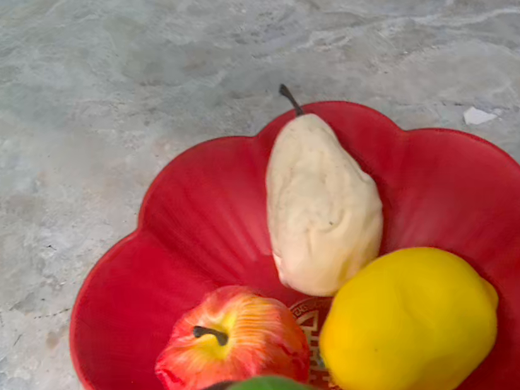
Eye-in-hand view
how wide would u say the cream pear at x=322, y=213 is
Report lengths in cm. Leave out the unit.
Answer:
5.6
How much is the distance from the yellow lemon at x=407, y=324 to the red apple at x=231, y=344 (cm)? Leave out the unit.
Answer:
7.7
